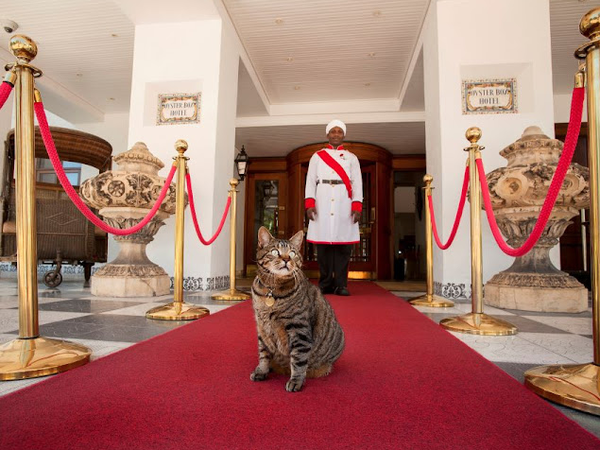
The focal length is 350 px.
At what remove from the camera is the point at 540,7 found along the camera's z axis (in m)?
4.02

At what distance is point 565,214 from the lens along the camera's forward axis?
10.3ft

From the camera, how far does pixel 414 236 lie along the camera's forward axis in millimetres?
11693

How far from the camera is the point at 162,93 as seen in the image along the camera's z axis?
4504mm

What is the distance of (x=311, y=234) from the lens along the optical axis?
13.2ft

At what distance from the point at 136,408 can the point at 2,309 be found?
7.43ft

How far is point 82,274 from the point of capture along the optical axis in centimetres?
677

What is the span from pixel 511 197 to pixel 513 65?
1.80 metres

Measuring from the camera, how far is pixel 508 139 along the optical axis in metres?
3.91

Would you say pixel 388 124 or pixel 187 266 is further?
pixel 388 124

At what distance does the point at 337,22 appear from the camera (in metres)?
4.76

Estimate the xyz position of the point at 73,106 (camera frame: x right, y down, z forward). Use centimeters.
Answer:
(-461, -240, 704)

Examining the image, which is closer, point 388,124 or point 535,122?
point 535,122

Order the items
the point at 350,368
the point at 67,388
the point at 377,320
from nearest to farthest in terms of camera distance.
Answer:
the point at 67,388
the point at 350,368
the point at 377,320

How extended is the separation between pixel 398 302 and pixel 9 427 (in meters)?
3.19

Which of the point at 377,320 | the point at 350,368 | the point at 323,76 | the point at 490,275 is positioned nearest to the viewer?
the point at 350,368

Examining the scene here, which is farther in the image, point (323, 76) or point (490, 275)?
point (323, 76)

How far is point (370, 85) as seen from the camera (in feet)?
21.1

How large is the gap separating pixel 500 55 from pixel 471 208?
2.72 m

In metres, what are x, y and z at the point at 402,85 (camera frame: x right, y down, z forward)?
(1.80, -2.45, 6.33)

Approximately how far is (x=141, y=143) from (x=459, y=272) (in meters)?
3.62

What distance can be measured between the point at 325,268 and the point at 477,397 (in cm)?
305

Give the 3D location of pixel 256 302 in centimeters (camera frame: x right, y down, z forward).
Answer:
(-15, 27, 125)
